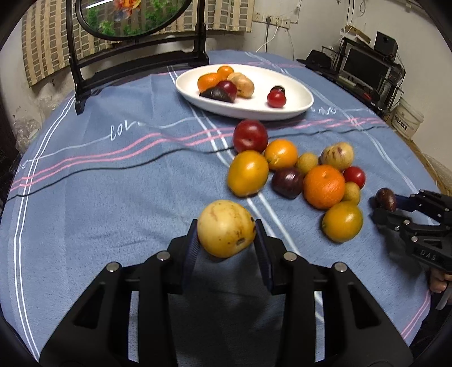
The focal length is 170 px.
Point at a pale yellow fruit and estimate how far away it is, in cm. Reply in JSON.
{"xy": [225, 228], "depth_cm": 9.5}
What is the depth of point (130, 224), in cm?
13.0
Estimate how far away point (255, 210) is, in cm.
15.7
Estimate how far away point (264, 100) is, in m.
0.290
